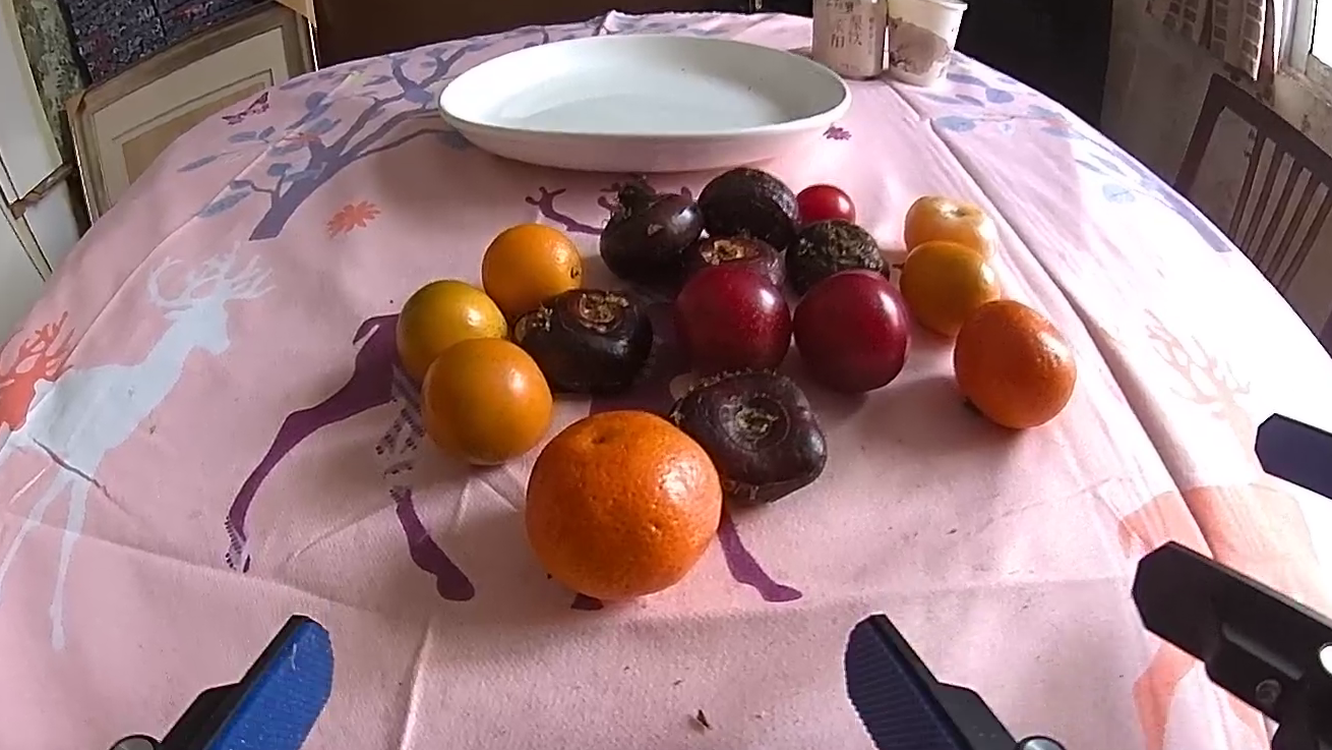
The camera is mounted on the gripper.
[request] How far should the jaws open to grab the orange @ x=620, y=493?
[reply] 4.3 centimeters
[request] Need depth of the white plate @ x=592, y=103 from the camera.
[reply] 38.5 centimeters
